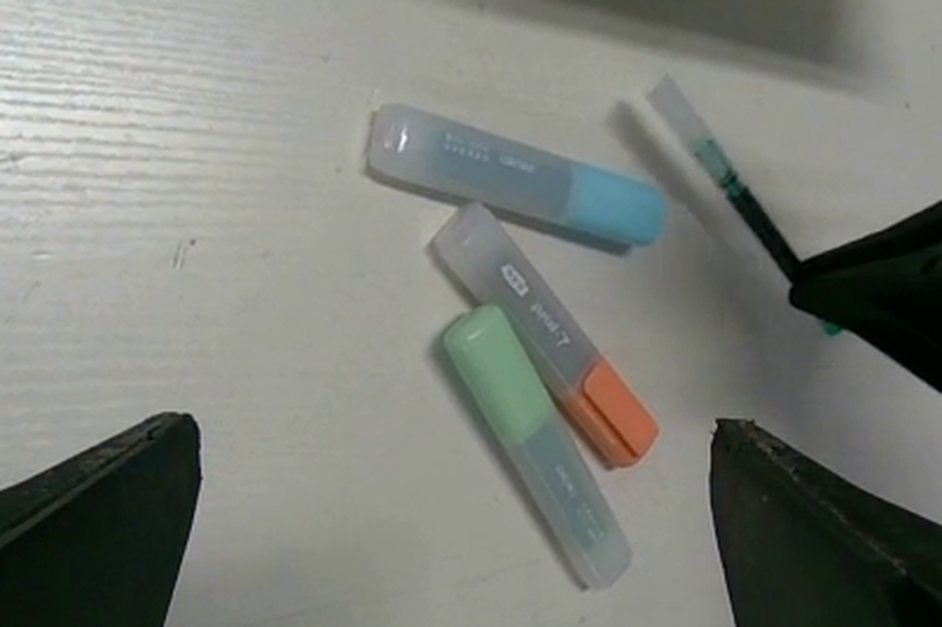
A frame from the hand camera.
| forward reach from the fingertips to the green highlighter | 9.0cm |
